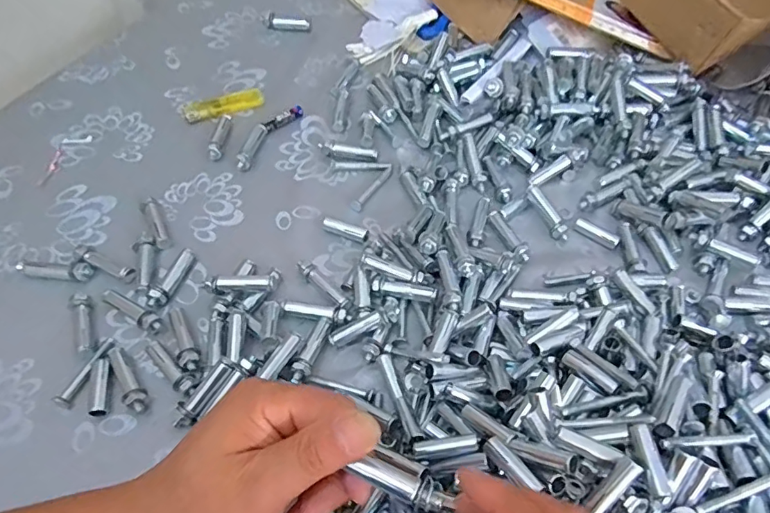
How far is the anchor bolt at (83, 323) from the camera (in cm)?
37.2
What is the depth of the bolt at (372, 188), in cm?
45.0
